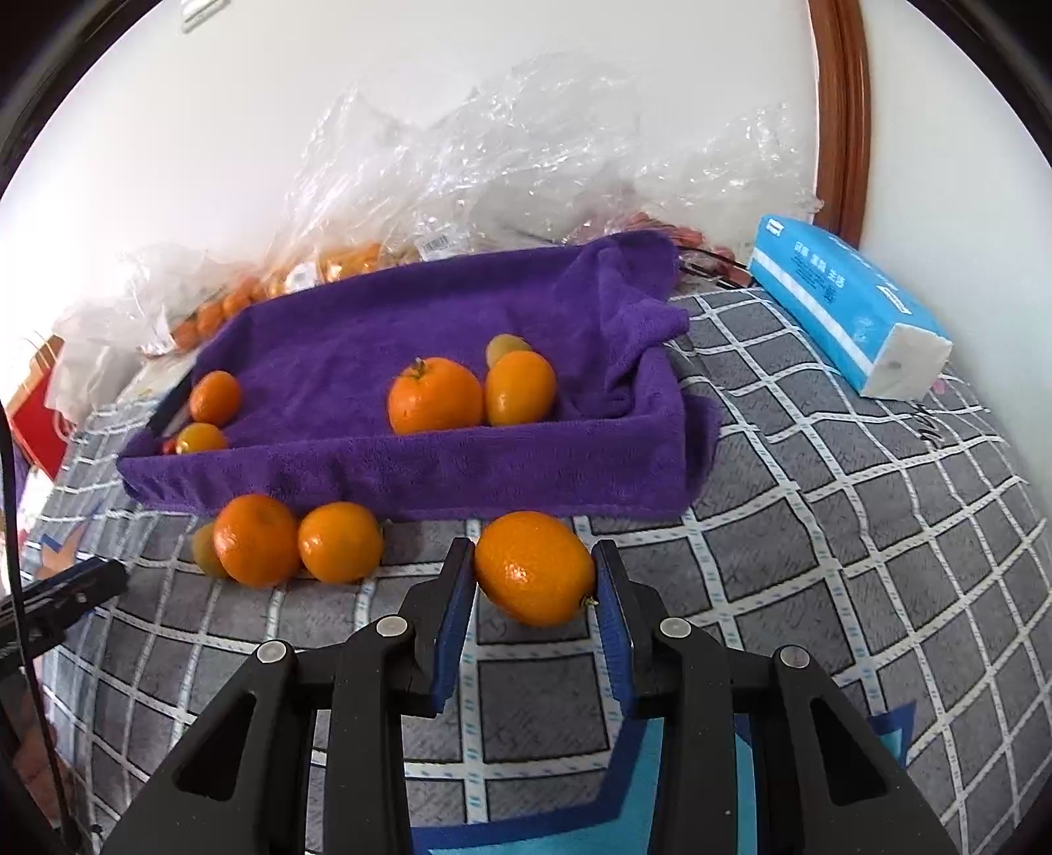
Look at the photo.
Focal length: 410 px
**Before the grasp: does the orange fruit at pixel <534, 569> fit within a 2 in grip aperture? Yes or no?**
yes

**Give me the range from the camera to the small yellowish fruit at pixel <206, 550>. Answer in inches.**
The distance from the camera to the small yellowish fruit at pixel <206, 550> is 5.2 in.

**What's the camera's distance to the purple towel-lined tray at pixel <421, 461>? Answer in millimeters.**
From the viewpoint of this photo, the purple towel-lined tray at pixel <421, 461> is 143 mm away.

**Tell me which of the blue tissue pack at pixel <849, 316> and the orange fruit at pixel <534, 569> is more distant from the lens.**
Depth comparison of the blue tissue pack at pixel <849, 316> and the orange fruit at pixel <534, 569>: the farther is the blue tissue pack.

